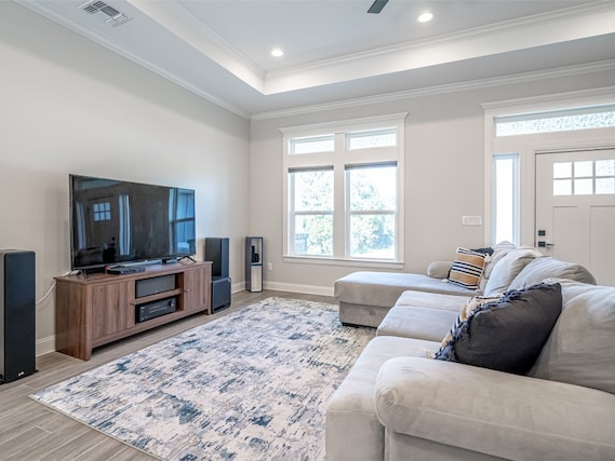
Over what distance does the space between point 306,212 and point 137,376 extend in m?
3.45

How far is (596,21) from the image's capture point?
317cm

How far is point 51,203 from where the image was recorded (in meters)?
2.79

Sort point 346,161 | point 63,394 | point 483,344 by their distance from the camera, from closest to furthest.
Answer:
point 483,344, point 63,394, point 346,161

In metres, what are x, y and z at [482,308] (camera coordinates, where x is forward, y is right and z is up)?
(1.24, 0.66, -0.29)

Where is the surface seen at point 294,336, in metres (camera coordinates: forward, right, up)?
(3.21, -0.13, -1.05)

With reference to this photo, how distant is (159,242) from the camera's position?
3527 millimetres

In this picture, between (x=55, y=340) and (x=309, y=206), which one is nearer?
(x=55, y=340)

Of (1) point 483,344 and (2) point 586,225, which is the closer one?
(1) point 483,344

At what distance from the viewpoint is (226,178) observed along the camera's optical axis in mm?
5008

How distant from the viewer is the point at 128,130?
3488 mm

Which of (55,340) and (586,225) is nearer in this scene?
(55,340)

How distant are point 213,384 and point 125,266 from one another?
1.78 meters

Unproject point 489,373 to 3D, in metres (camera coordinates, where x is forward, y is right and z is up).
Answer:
(1.15, 0.64, -0.50)

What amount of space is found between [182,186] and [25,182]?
1.73 m

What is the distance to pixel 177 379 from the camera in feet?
7.58

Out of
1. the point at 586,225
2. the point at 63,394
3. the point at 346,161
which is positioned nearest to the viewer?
the point at 63,394

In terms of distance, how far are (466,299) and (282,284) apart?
305 centimetres

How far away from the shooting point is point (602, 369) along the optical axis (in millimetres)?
1062

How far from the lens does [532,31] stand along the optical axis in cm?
337

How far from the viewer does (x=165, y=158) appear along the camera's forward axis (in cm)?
395

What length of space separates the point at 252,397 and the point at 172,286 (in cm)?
188

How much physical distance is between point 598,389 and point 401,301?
1791mm
